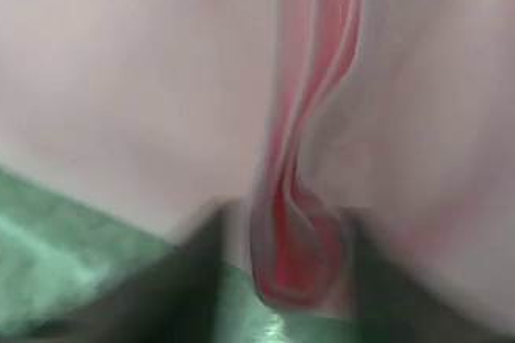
- Along the tool's pointing axis, how far past the tip is the pink cloth seen at column 490, row 8? A rough figure will do.
- 6 centimetres
- am I lined up on the pink cloth seen at column 490, row 8 to within 3 centimetres
- nope
